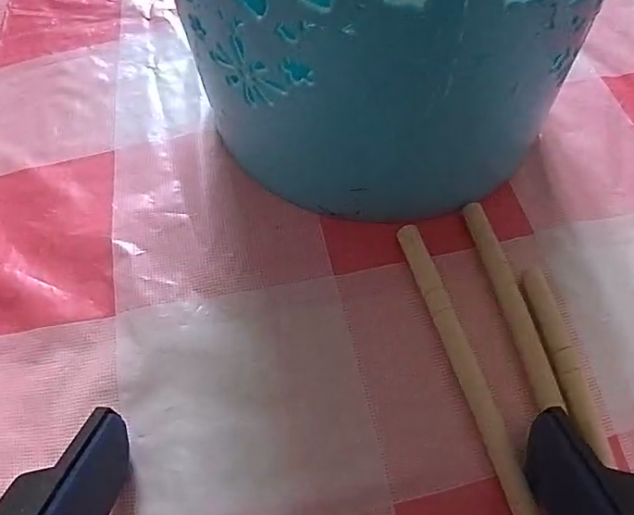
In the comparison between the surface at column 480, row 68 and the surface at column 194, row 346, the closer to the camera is the surface at column 480, row 68.
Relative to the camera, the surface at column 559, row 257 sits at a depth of 6 inches.
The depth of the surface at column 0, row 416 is 5 inches.
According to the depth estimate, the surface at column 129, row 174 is 6 inches from the camera.
